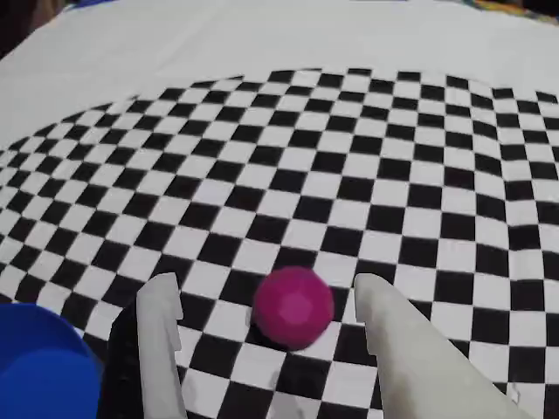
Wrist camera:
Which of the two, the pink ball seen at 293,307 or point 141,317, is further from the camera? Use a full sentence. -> Comparing point 141,317 and the pink ball seen at 293,307, the more distant object is the pink ball seen at 293,307.
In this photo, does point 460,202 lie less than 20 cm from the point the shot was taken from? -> no
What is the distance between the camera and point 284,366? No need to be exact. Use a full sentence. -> Point 284,366 has a depth from the camera of 20 cm.
